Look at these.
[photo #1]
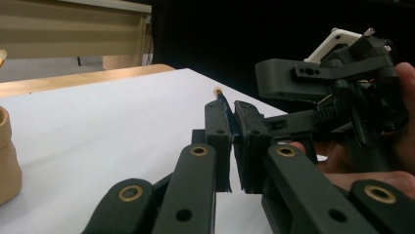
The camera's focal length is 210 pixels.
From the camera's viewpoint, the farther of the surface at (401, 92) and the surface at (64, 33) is the surface at (64, 33).
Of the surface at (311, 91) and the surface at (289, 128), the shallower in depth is the surface at (311, 91).
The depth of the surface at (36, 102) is 33 cm.
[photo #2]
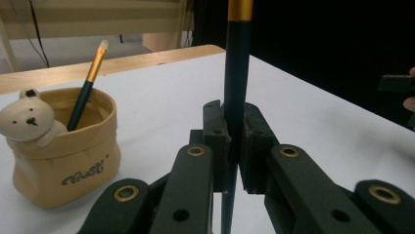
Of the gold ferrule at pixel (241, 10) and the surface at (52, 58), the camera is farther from the surface at (52, 58).
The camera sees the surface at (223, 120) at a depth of 9 cm.
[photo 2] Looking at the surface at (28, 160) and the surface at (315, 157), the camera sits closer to the surface at (28, 160).
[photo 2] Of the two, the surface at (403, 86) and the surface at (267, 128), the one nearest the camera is the surface at (267, 128).
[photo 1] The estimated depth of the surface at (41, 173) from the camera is 22 cm.
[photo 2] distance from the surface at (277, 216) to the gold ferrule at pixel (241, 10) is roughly 7 cm
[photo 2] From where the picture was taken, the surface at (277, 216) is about 7 cm away.
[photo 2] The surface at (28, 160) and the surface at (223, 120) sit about 15 cm from each other.
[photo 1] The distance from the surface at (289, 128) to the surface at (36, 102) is 36 cm.
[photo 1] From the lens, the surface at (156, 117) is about 37 cm away.
